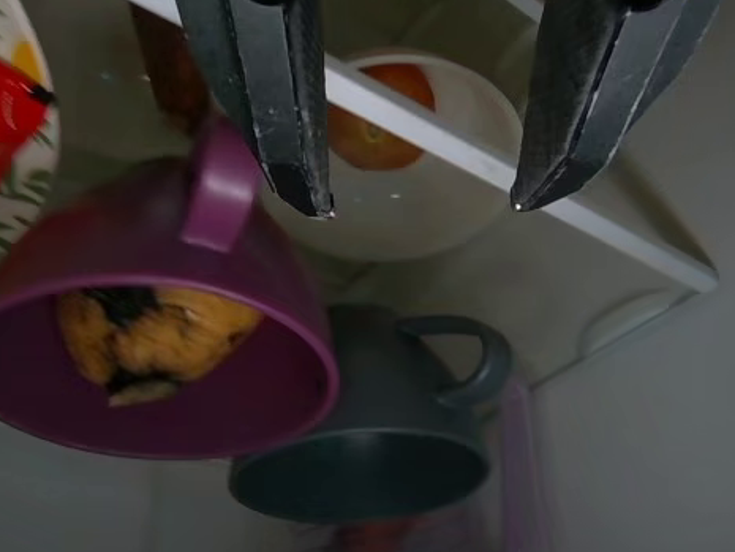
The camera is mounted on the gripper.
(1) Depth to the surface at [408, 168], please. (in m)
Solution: 0.362m
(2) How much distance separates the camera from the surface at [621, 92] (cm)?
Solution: 7.4cm
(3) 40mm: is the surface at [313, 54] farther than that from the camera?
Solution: yes
